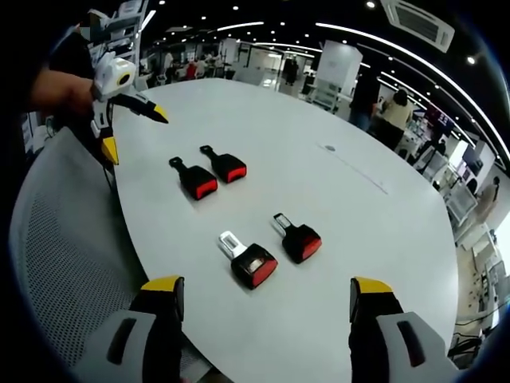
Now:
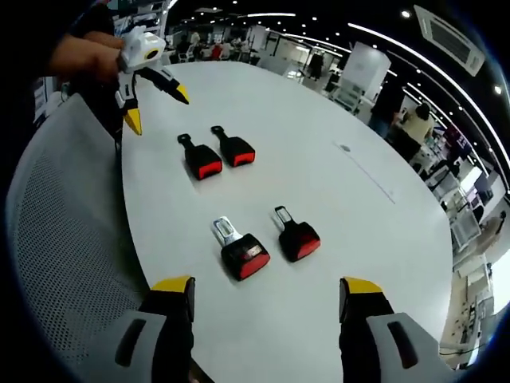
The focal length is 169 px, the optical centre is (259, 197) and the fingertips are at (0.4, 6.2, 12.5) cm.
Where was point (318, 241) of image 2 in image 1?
[319, 240]
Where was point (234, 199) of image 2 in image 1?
[234, 214]
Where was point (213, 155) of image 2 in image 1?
[207, 174]
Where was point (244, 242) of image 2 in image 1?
[251, 252]
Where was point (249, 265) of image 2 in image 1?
[259, 273]
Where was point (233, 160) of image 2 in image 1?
[227, 177]
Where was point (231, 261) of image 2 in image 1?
[242, 272]
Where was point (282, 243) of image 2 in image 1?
[286, 248]
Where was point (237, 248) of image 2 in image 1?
[245, 259]
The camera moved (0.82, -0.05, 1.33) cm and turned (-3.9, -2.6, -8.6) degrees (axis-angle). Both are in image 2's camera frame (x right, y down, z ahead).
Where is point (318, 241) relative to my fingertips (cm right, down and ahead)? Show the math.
Match in image 1: (319, 240)
Lens distortion: small
With the camera's turn undone = (319, 240) rotated by (3.9, 2.6, 8.6) degrees = (320, 238)
Parallax in y = 238 − 241 = -3 px, too small to triangulate
Depth by eye ≈ 23.3 cm
Right of the camera ≈ 8.6 cm
Down from the camera ≈ 6.4 cm
From the fingertips = (right, down, depth) − fingertips = (8.6, 6.4, 23.3) − (0.4, 6.2, 12.5) = (8.2, 0.2, 10.8) cm
Would the fingertips close on that exact spot? no
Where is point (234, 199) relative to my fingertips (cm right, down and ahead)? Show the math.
Match in image 1: (234, 214)
Lens distortion: small
With the camera's turn undone = (234, 214) rotated by (3.9, 2.6, 8.6) degrees = (240, 199)
Parallax in x = 240 − 234 = 6 px, too small to triangulate
Depth by eye ≈ 28.0 cm
Right of the camera = (x − centre x) × depth / focal length = (234 − 259) × 28.0 / 169 = -4.1 cm
Down from the camera = (y − centre y) × depth / focal length = (199 − 197) × 28.0 / 169 = 0.3 cm
From the fingertips = (right, down, depth) − fingertips = (-4.1, 0.3, 28.0) − (0.4, 6.2, 12.5) = (-4.5, -5.9, 15.5) cm
Would the fingertips close on that exact spot? no
